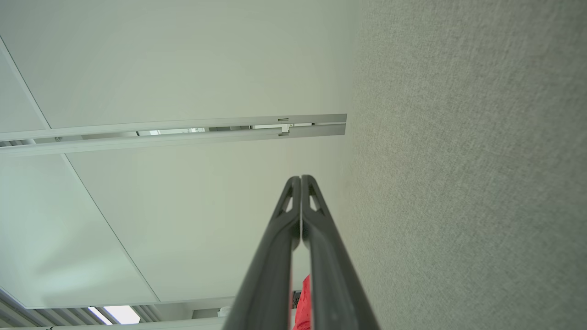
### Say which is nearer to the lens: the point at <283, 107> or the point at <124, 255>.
The point at <283, 107>

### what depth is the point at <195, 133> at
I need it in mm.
763 millimeters

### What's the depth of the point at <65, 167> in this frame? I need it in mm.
795 millimeters

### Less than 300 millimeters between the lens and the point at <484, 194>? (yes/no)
Yes

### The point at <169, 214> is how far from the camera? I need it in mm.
940 millimeters

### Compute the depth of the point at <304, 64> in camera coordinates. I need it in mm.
669 millimeters

